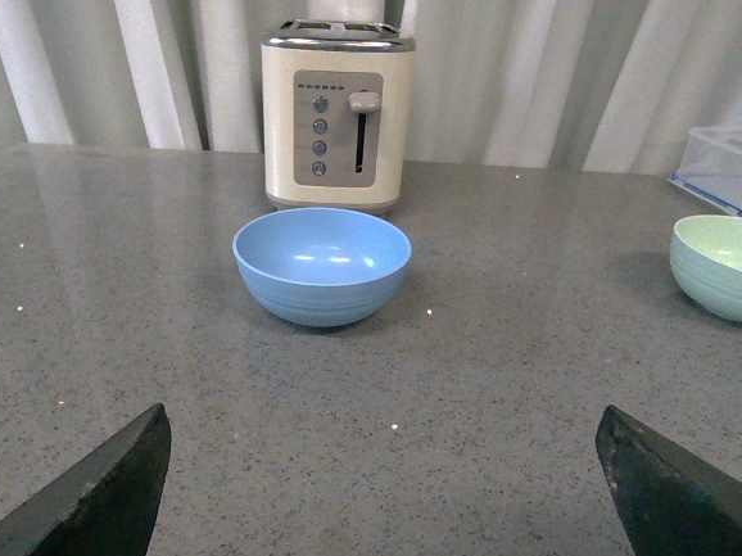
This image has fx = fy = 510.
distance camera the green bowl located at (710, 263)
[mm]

397 mm or so.

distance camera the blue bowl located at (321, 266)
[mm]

456 mm or so.

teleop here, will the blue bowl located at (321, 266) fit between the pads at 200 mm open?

Yes.

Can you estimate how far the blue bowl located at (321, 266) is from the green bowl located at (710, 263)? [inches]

Straight line: 12.3 in.

